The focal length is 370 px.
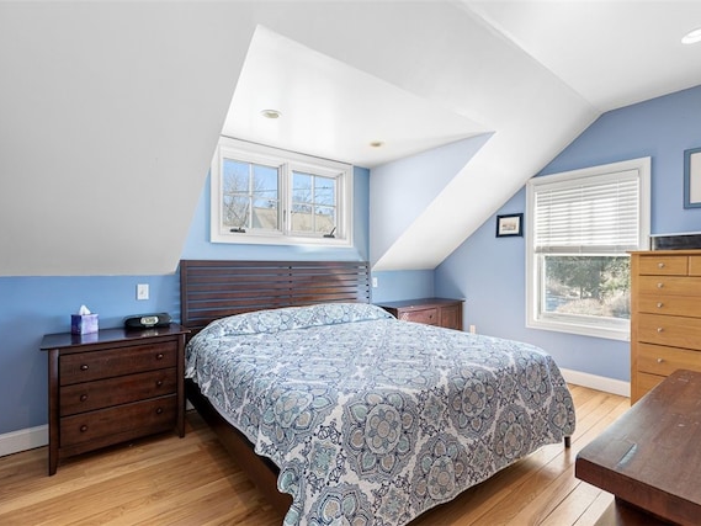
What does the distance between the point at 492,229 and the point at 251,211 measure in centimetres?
260

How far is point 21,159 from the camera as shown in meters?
1.85

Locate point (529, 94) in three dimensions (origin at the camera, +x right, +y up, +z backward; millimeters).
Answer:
(1308, 1234, -2679)

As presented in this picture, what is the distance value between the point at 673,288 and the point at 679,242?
34 centimetres

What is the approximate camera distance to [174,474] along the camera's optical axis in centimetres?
211

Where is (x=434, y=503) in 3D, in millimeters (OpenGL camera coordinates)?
(362, -1035, -1584)

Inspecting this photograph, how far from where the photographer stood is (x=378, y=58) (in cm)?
202

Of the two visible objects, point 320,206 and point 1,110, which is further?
point 320,206

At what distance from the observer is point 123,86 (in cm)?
174

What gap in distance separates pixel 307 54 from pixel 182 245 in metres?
1.58

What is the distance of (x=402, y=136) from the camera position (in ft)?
10.3

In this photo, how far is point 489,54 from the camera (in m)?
2.20

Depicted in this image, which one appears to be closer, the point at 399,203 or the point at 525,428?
the point at 525,428

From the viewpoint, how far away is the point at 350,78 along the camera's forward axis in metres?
2.18

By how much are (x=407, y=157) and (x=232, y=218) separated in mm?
1810

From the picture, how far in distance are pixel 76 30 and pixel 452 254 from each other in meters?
3.96

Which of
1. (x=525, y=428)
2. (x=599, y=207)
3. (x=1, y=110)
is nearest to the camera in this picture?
(x=1, y=110)

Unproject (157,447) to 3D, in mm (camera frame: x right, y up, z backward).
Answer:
(-1255, -1201, -2419)

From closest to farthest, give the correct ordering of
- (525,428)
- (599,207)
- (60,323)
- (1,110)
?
(1,110), (525,428), (60,323), (599,207)

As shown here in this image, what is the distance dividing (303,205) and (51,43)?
93.8 inches

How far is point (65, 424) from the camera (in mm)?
2159

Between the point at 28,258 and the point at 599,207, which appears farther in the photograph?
the point at 599,207

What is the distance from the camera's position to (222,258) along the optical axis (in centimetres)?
318
